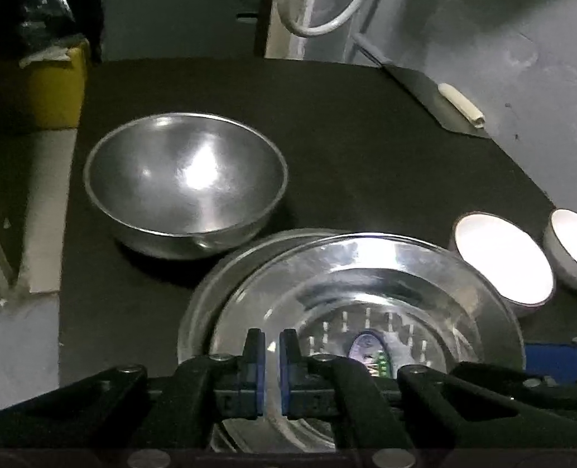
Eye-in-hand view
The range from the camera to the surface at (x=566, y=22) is 341 mm.
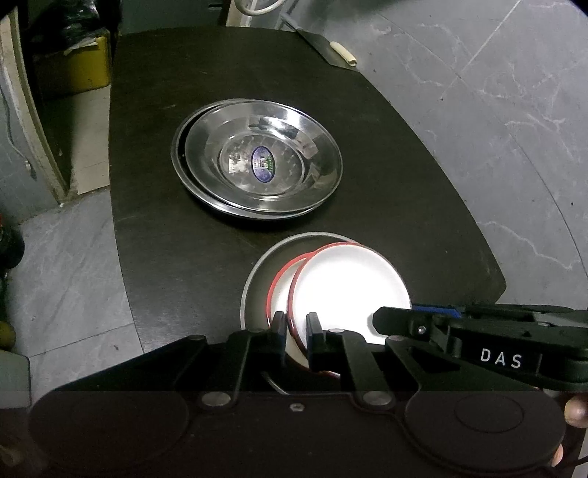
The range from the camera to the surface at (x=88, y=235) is 848 mm.
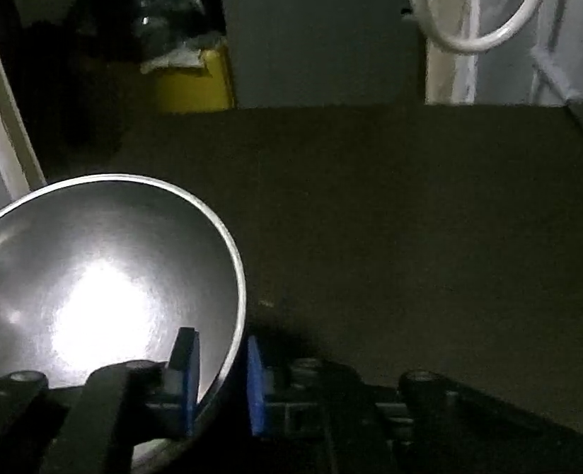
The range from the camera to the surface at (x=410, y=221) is 335 mm.
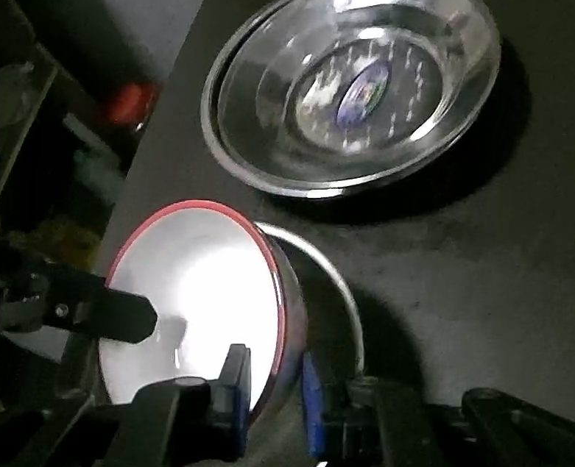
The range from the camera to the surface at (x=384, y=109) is 285 mm.
